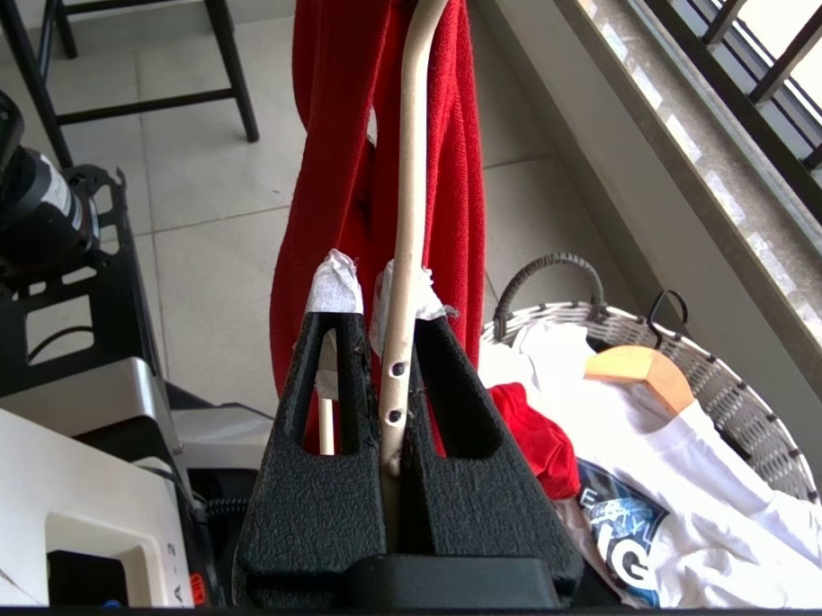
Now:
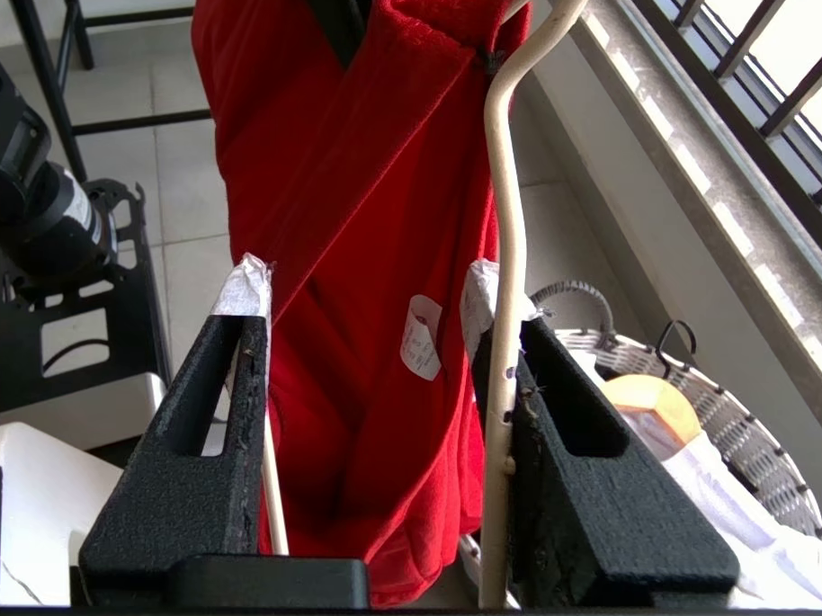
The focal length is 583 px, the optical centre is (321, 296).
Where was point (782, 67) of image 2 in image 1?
[770, 32]
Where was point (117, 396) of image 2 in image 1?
[103, 381]
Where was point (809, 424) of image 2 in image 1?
[803, 389]
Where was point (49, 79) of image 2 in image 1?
[31, 69]
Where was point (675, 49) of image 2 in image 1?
[664, 16]
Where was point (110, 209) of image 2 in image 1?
[90, 195]
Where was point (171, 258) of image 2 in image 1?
[161, 246]
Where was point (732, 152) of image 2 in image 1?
[722, 119]
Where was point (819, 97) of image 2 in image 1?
[809, 60]
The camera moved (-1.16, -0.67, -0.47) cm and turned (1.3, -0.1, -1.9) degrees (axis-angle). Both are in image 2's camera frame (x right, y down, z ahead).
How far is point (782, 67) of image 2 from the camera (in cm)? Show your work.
Same point in image 1: (770, 32)
Lens distortion: small
Without the rotation = (770, 32) rotated by (-1.3, 0.1, 1.9) degrees = (776, 62)
Disparity in x = 776 - 782 = -6 px, too small to triangulate
Depth by eye ≈ 87.3 cm
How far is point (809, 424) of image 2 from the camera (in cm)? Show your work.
Same point in image 1: (803, 389)
Lens distortion: too large to triangulate
Depth by eye ≈ 73.5 cm
